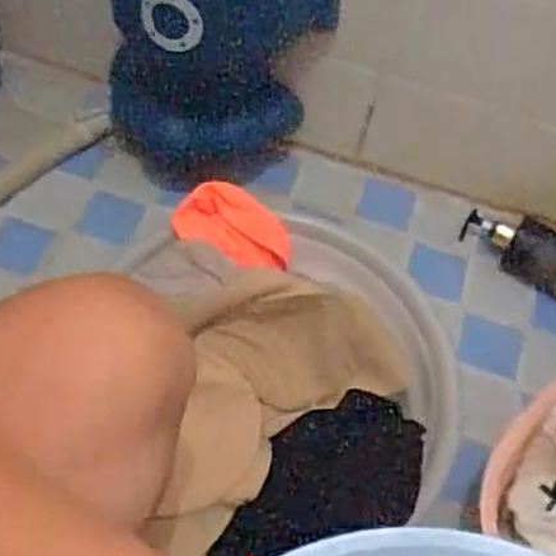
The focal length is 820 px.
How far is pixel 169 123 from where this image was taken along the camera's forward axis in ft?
3.48

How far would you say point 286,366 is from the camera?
0.75 meters

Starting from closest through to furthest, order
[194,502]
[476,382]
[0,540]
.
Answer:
[0,540] < [194,502] < [476,382]

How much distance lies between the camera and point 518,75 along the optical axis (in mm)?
942

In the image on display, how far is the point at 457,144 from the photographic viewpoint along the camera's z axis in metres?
1.02

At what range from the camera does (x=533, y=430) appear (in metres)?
0.74

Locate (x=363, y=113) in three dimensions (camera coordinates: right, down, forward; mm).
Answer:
(107, -208, 1014)

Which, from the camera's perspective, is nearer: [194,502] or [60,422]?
[60,422]

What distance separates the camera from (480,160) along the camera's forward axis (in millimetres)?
1029

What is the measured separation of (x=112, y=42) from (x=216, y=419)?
0.54m

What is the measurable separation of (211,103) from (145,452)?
67.5cm

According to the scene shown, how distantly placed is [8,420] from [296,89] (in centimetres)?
67.9

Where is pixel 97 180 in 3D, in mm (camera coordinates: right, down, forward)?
(-220, -119, 986)

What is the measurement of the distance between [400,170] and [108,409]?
0.71 m

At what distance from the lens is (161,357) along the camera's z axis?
1.415ft

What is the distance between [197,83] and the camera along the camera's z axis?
3.327 ft

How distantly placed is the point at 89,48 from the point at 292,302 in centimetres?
48.5

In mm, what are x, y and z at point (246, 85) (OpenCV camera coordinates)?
(-39, -242, 1008)

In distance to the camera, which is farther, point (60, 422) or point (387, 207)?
point (387, 207)

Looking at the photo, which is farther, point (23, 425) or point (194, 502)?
point (194, 502)

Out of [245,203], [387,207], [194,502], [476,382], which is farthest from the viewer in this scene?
[387,207]

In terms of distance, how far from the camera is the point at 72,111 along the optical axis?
99.9 cm

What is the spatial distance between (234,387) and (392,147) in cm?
47.5
